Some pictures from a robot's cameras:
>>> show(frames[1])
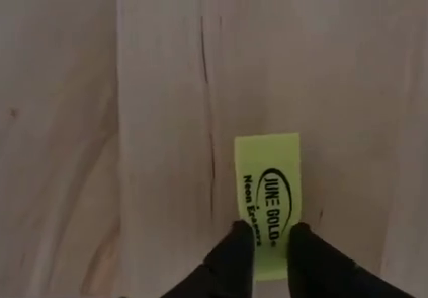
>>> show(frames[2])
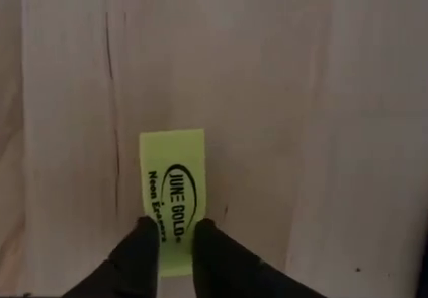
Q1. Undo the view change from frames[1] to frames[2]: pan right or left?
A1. left

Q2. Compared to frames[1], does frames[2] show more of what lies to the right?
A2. yes

